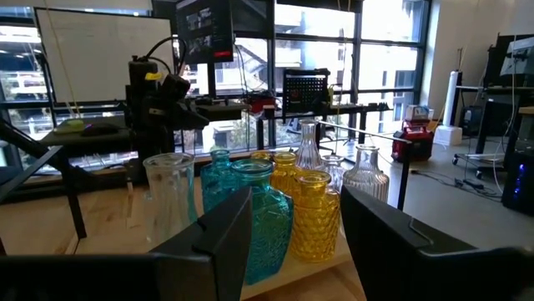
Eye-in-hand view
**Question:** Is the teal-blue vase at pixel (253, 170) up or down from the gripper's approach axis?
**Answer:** down

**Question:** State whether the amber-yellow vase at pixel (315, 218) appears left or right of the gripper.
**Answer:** right

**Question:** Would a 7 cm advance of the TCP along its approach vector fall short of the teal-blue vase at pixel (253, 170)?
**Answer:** yes

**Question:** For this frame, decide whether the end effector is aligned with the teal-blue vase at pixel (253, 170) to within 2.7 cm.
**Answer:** no

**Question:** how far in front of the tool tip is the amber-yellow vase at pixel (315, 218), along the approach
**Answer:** 16.4 cm

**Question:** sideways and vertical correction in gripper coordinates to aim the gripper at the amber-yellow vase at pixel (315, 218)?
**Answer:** 3.8 cm right and 12.3 cm down

